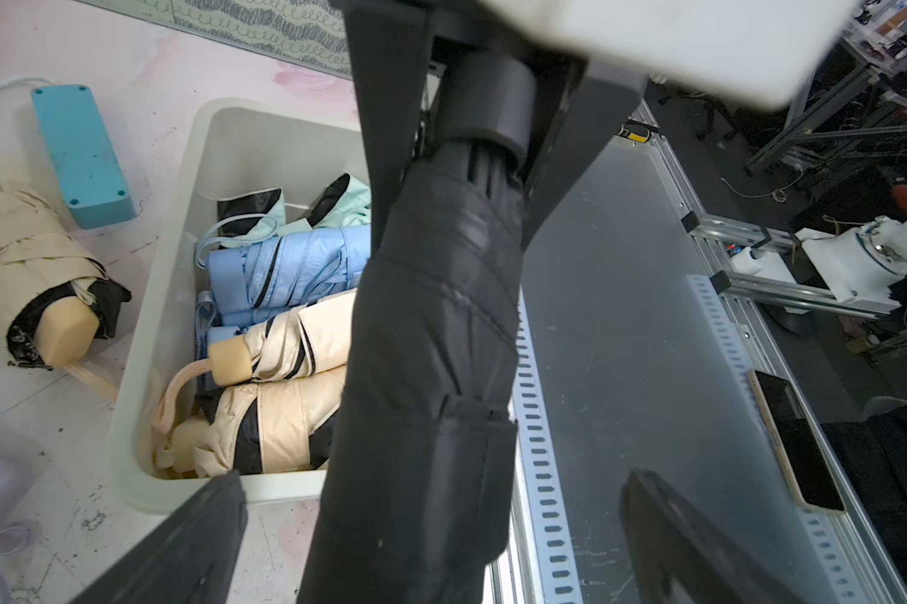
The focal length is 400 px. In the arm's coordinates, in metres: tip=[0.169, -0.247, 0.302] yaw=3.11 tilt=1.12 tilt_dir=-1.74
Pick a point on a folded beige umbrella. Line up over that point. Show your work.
Folded beige umbrella: at (26, 268)
Where the gripper would land: (433, 497)
Offset right in the picture ~ -0.254 m
Offset up in the picture ~ 0.162 m
Picture right, in the arm's axes = (cos(yaw), sin(yaw)) = (cos(3.11), sin(3.11)) = (-1.000, 0.032)
Picture up, in the arm's axes = (-sin(yaw), cos(yaw)) = (-0.032, -1.000)
Move = offset right * picture right + offset up * picture up = -0.254 * (-1.000, 0.032) + 0.162 * (-0.032, -1.000) = (0.249, -0.170) m
New position = tip + move = (0.169, -0.247) + (0.249, -0.170) = (0.418, -0.417) m
Distance to move = sqrt(0.249**2 + (-0.170)**2) = 0.301 m
Lined up to begin with (within 0.02 m)? 0.301 >= 0.02, so no
